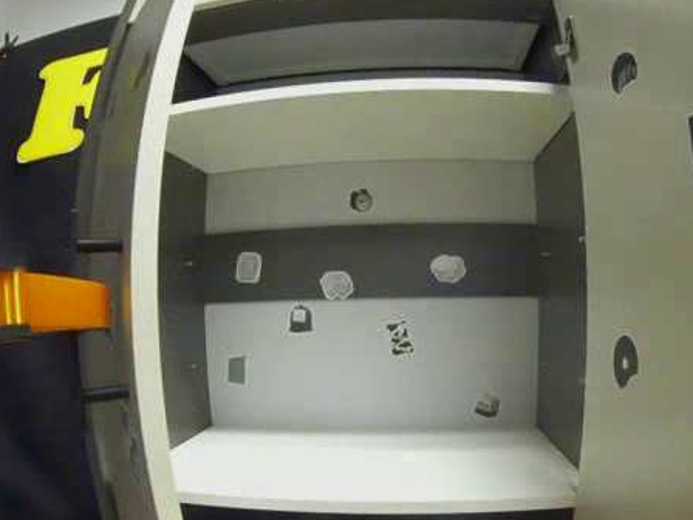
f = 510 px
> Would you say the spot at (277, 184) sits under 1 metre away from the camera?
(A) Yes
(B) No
(A) Yes
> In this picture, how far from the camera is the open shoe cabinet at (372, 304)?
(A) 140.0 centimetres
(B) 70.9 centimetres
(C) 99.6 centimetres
(B) 70.9 centimetres
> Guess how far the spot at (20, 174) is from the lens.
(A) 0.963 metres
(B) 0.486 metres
(A) 0.963 metres
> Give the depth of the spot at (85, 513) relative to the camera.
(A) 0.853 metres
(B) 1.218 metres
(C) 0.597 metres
(A) 0.853 metres
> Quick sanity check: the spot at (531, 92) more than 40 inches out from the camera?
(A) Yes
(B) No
(B) No
